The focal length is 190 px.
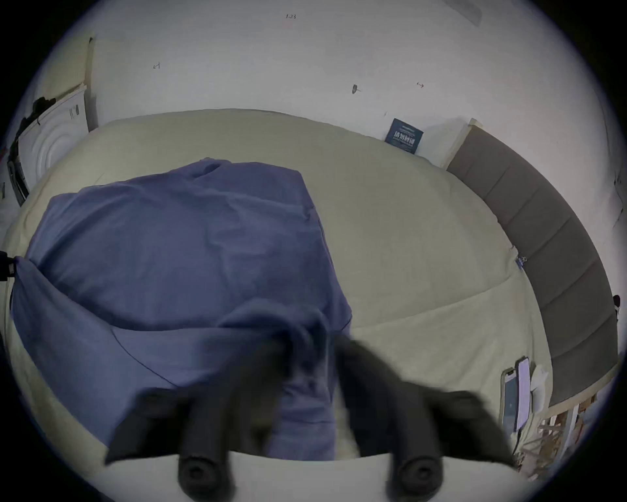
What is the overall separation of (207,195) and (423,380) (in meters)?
0.313

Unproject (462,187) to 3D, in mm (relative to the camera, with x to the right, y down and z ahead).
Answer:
(605, -259, 564)

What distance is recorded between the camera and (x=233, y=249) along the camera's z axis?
167 millimetres

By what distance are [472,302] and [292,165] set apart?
1.289 feet

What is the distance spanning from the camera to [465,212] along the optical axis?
41.0 centimetres

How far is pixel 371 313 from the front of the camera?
0.181 metres

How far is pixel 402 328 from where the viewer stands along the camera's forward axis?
177mm

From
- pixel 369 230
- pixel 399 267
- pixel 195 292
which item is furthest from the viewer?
pixel 369 230

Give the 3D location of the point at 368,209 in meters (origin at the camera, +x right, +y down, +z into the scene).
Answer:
(0.088, -0.067, 0.286)

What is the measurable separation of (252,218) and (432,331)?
245mm

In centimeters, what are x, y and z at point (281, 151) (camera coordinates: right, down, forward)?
(-6.9, -21.2, 35.4)

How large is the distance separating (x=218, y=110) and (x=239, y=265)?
0.786 meters

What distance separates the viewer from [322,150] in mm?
405

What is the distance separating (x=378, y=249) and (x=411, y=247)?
2.50 inches

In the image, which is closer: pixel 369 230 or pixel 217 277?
pixel 217 277

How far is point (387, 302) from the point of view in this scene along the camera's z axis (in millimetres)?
192

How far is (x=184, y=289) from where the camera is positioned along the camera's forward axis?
0.135 meters

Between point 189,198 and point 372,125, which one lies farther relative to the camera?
point 372,125

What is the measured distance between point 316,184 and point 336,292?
0.656 ft

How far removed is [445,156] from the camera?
745mm

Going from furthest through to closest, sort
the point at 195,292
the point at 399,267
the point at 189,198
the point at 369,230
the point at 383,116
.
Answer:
the point at 383,116, the point at 369,230, the point at 399,267, the point at 189,198, the point at 195,292

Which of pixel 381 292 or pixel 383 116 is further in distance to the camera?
pixel 383 116

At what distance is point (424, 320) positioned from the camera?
0.615 ft
